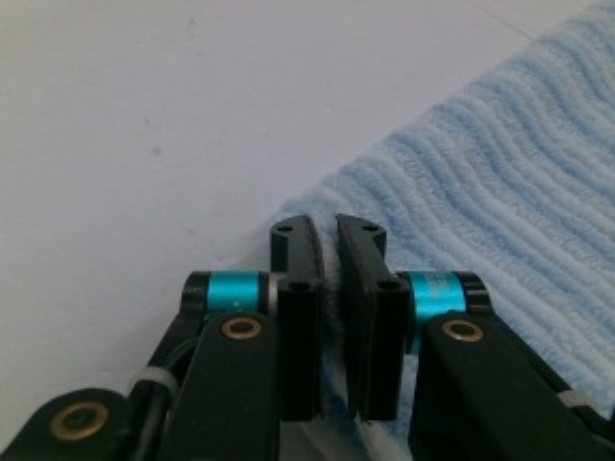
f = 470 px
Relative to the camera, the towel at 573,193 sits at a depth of 131 millimeters.
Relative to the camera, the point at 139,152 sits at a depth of 132 millimeters.
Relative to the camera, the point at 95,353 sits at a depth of 100 millimeters.
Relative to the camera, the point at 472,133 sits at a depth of 135 millimeters.
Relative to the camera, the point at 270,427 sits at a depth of 52 millimeters.
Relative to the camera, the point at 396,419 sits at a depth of 81 millimeters.
